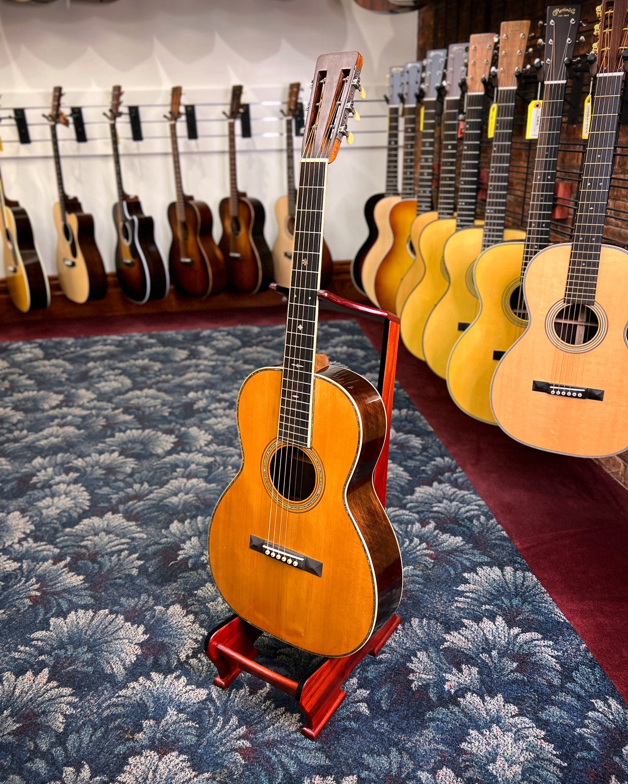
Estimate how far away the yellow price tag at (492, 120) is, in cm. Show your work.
Edge pixels: (494, 102), (489, 138)
Physical span ≈ 16.0 cm
Apparent span = √((494 - 489)² + (138 - 102)²) = 36 px
Focal length ≈ 620 px
Distance = focal length × physical span / apparent span = 620 × 16.0 / 36 = 275.6 cm
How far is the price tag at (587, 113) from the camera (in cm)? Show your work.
Edge pixels: (588, 94), (585, 139)
Physical span ≈ 14.6 cm
Apparent span = √((588 - 585)² + (139 - 94)²) = 45 px
Distance = focal length × physical span / apparent span = 620 × 14.6 / 45 = 201.2 cm
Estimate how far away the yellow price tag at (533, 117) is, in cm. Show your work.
Edge pixels: (536, 99), (530, 139)
Physical span ≈ 15.2 cm
Apparent span = √((536 - 530)² + (139 - 99)²) = 40 px
Distance = focal length × physical span / apparent span = 620 × 15.2 / 40 = 235.6 cm
